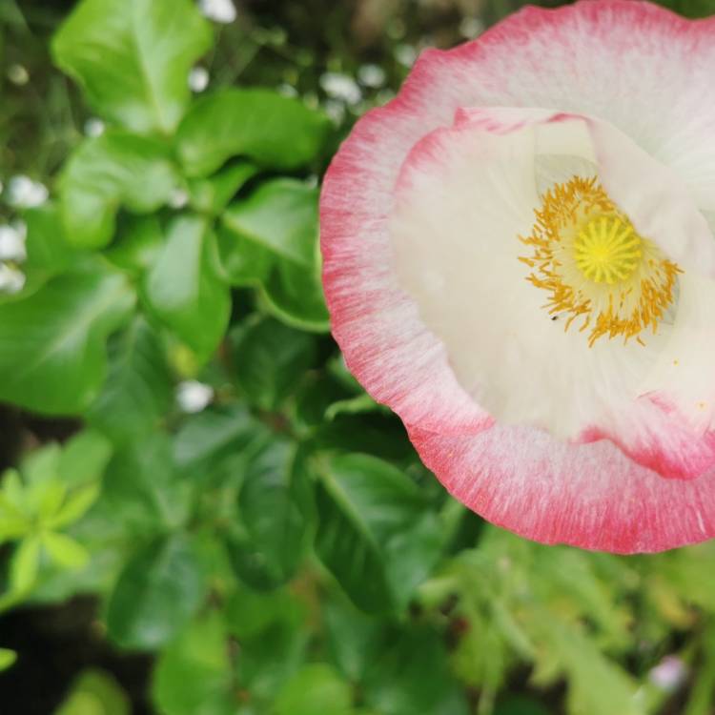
Tell me how wide the green leaf seen at column 375, row 531 is. Use cm. Digits only.
=> 3.0
How far is the green leaf seen at column 375, row 531 from me, looking through this camera? Use cm. Digits only.
=> 30.8
